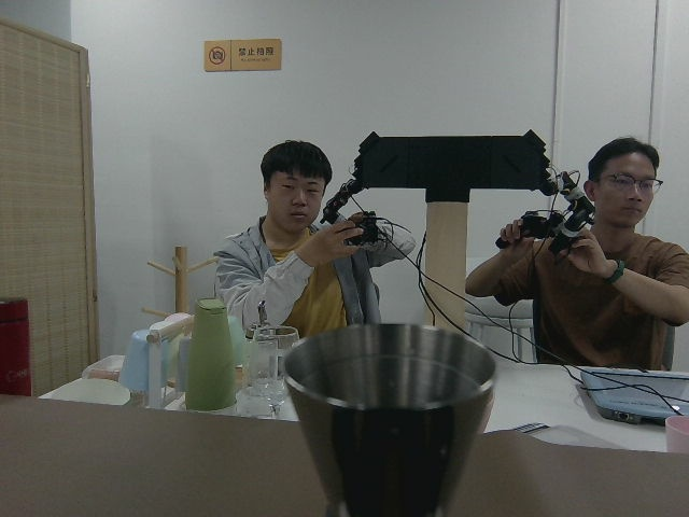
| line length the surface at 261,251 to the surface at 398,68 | 148 cm |
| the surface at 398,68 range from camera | 242 cm |
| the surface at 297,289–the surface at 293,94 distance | 158 cm |
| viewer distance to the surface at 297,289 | 121 cm |
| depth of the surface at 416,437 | 22 cm |
